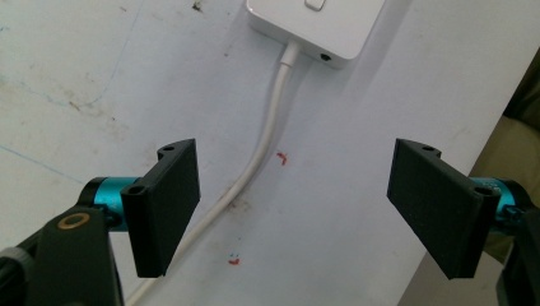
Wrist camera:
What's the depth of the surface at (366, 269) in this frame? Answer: roughly 23.4 centimeters
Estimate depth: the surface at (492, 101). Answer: roughly 22.2 centimeters
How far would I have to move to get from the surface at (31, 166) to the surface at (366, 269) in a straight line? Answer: roughly 29.3 centimeters
